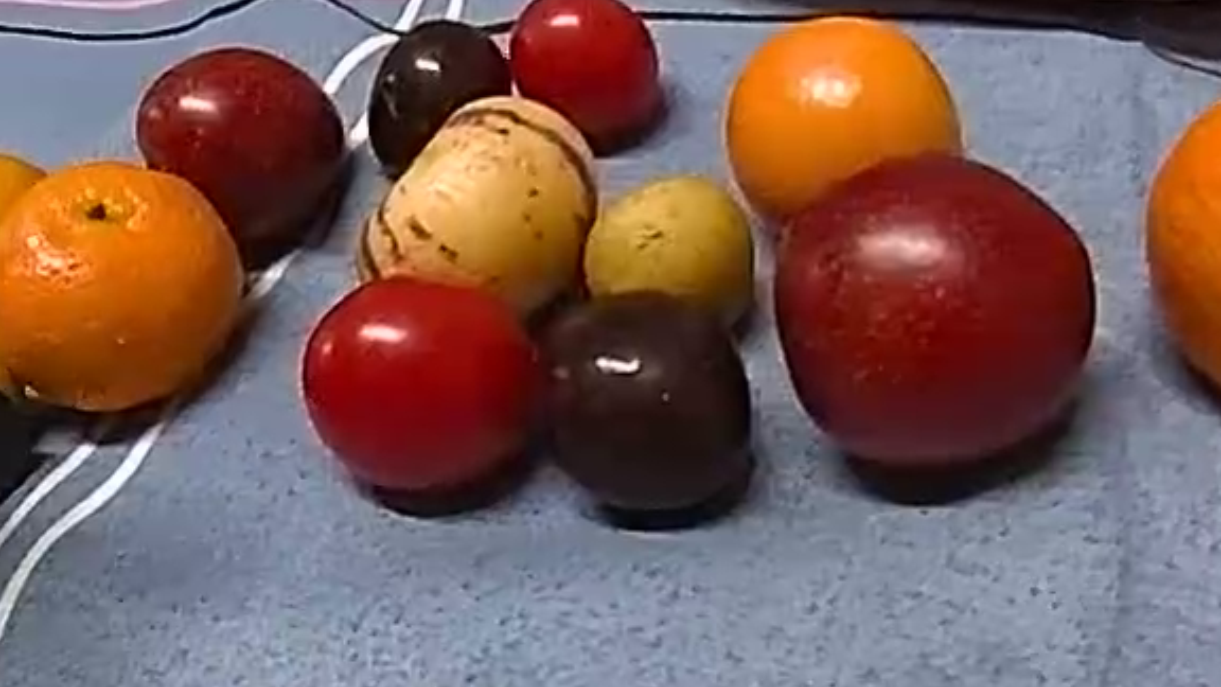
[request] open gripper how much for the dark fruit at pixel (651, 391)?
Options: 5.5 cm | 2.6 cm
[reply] 2.6 cm
